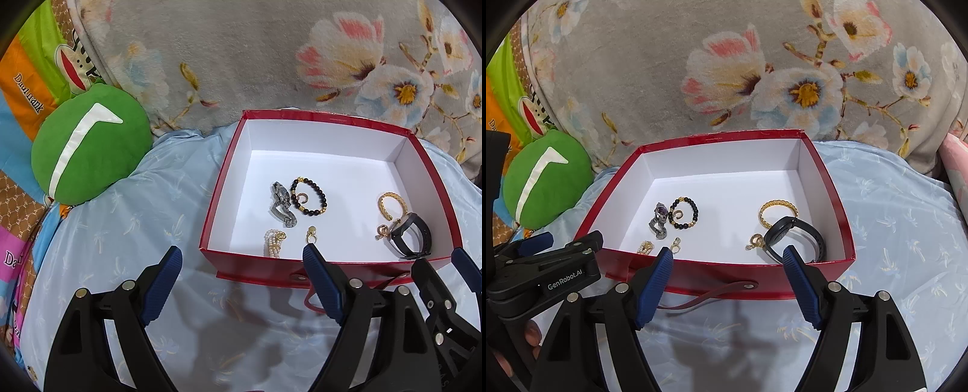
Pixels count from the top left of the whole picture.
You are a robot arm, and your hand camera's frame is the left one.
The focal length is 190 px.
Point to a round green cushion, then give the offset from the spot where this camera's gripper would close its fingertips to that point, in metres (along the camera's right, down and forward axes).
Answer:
[91,154], offset (-0.347, -0.131, 0.188)

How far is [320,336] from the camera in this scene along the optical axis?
0.491 feet

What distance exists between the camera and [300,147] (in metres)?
0.326

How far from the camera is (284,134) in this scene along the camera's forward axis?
1.022 feet

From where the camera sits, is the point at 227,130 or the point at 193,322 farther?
the point at 227,130

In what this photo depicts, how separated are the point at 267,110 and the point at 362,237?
24.7 centimetres

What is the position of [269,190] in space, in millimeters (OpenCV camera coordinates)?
(45, -8, 292)

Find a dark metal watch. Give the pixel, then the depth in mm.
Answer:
(283,204), 269 mm

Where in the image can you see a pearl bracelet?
(273, 246)

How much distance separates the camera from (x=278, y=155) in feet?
1.111

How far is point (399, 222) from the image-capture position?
20.9 cm

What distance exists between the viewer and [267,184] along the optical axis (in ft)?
0.988

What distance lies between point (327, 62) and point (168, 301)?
45.8cm

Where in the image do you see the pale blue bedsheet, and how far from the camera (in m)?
[121,241], 0.261 m

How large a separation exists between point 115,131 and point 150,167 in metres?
0.135

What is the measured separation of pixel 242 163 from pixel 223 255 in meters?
0.177

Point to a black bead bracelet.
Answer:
(309, 196)

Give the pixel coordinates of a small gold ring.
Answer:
[311,234]

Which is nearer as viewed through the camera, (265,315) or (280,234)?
(265,315)

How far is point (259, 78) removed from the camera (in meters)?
0.311

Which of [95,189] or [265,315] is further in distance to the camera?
[95,189]

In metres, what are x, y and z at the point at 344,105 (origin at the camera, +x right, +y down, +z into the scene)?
(0.228, -0.198, 0.325)

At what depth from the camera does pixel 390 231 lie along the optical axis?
0.213m
